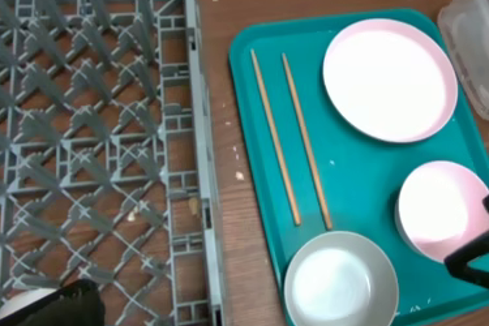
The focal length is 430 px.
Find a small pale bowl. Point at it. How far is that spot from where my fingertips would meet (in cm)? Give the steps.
Where the fingertips would meet: pixel (303, 303), depth ≈ 9.5 cm
Small pale bowl: pixel (339, 283), depth ≈ 47.7 cm
Forward = object depth − fingertip depth = 47.7 − 9.5 = 38.2 cm
Right of the fingertips ≈ 3.7 cm
Down from the fingertips ≈ 11.3 cm
Total distance = √(forward² + right² + down²) = √(38.2² + 3.7² + 11.3²) = 40.0 cm
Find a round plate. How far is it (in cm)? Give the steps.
Location: (389, 69)
Edges: (341, 31), (439, 129)
Size in pixels = √((439 − 341)² + (129 − 31)²) = 139 px
Physical size ≈ 18.4 cm
Depth = focal length × physical size ÷ size in pixels = 430 × 18.4 ÷ 139 = 56.9 cm
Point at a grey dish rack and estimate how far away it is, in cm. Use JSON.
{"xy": [52, 180], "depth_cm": 43.9}
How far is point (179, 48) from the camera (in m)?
0.541
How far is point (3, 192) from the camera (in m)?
0.440
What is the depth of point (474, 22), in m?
0.552
